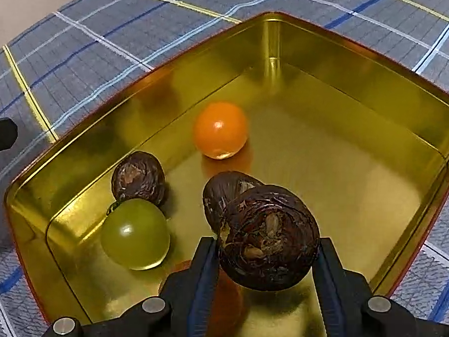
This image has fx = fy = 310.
Query: Going straight to the orange fruit seen at x=221, y=127 from the green tomato seen at x=135, y=235, does the wrist move toward the image's left or right side?
A) right
B) left
Result: A
Query: In a frame centered on the orange fruit seen at x=221, y=127 with image x pointing right, is the x coordinate of the green tomato seen at x=135, y=235 positive or negative?
A) negative
B) positive
Result: A
Query: If you pan a magnifier upward starting at the photo's bottom edge, which of the green tomato seen at x=135, y=235 or the orange fruit seen at x=221, y=127 does it pass over first?
A) the green tomato
B) the orange fruit
Result: A
Query: In image coordinates where y increases downward, which object has the smaller y value: the orange fruit seen at x=221, y=127 or the green tomato seen at x=135, y=235?
A) the orange fruit
B) the green tomato
Result: A
